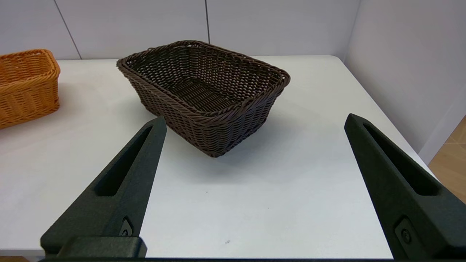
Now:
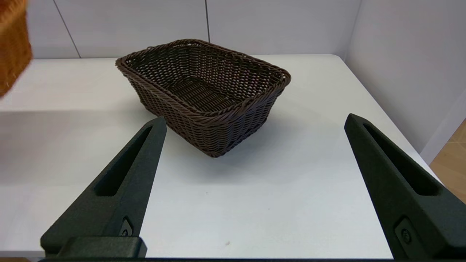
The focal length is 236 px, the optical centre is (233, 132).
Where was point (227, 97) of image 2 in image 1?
[227, 98]
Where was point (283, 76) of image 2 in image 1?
[282, 77]
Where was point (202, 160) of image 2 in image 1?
[203, 160]
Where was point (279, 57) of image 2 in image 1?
[277, 58]
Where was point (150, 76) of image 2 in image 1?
[151, 77]
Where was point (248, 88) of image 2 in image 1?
[248, 88]
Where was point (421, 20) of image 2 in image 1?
[419, 22]
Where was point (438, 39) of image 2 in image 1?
[436, 40]
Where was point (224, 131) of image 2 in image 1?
[224, 131]
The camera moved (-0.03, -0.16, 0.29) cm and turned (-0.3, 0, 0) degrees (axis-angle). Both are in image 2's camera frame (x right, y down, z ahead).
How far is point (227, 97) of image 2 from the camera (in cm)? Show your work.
Match in image 1: (227, 98)
Lens distortion: small
With the camera's turn undone = (227, 98) rotated by (0.3, 0, 0) degrees = (227, 97)
Parallax in x = 227 - 227 = 0 px, too small to triangulate
Estimated depth ~ 51.5 cm
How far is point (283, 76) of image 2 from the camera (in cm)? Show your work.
Match in image 1: (282, 77)
Lens distortion: small
With the camera's turn undone = (282, 77) rotated by (0.3, 0, 0) degrees = (282, 76)
Parallax in x = 282 - 283 = -1 px, too small to triangulate
Estimated depth ~ 39.8 cm
